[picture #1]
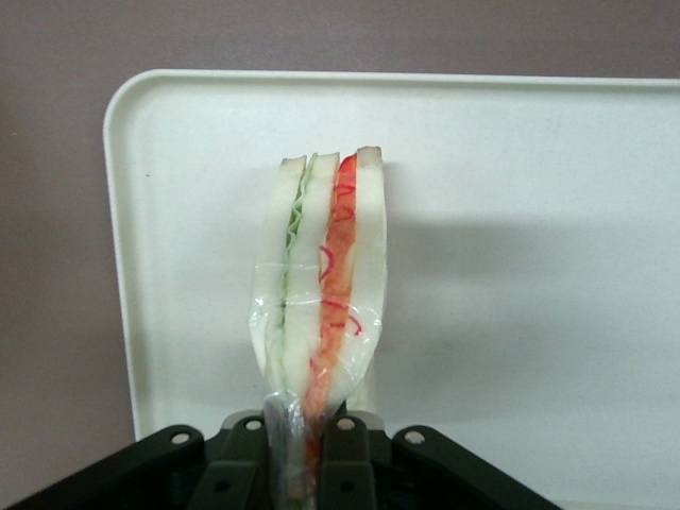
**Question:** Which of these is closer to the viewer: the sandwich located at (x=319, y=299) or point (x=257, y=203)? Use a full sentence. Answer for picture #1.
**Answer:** In the depth comparison of the sandwich located at (x=319, y=299) and point (x=257, y=203), the closer one is the sandwich located at (x=319, y=299).

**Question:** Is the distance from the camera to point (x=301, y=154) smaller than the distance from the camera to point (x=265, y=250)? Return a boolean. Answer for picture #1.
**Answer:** False

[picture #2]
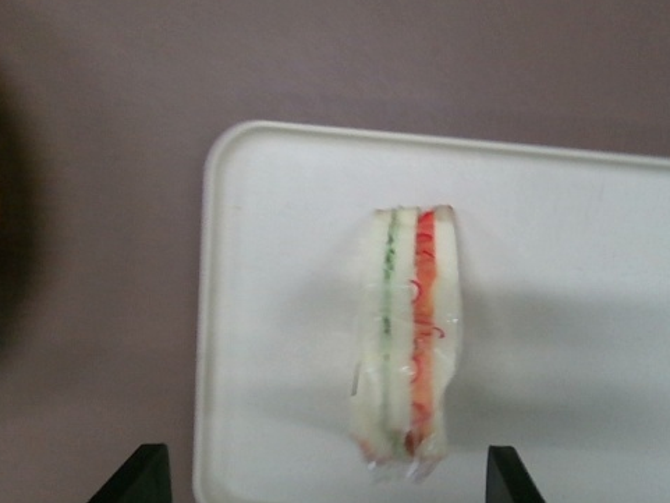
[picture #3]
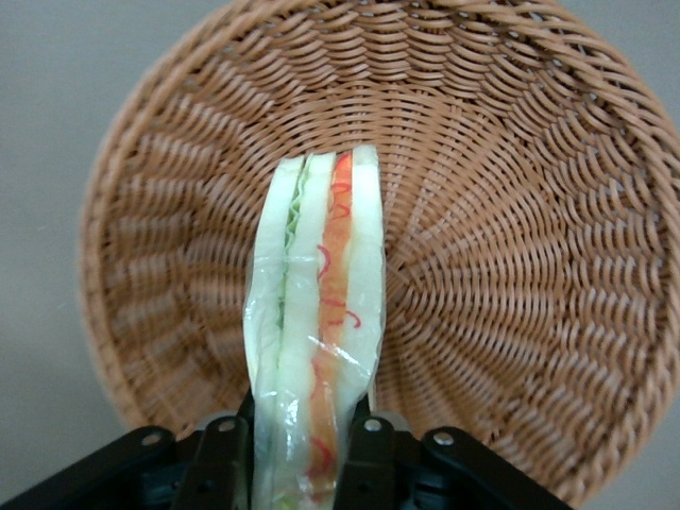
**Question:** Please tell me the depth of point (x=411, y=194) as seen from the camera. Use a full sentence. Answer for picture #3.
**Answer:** From the lens, point (x=411, y=194) is about 9 inches away.

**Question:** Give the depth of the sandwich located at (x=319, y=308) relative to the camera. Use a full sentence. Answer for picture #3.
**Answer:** The z-distance from the camera to the sandwich located at (x=319, y=308) is 6 inches.

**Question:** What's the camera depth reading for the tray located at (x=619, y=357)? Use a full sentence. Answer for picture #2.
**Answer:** From where the picture was taken, the tray located at (x=619, y=357) is about 12 inches away.

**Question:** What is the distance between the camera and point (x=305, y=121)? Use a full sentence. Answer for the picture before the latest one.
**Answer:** The camera is separated from point (x=305, y=121) by 13 inches.

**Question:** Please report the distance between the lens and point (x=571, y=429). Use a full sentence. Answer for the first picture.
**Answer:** Point (x=571, y=429) is at a depth of 10 inches.

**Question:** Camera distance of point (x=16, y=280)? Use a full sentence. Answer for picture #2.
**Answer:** From the lens, point (x=16, y=280) is about 14 inches away.

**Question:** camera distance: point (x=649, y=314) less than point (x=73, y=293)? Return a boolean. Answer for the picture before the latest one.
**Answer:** True

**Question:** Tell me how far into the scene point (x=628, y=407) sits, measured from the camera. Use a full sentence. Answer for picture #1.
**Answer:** The distance between the lens and point (x=628, y=407) is 10 inches.

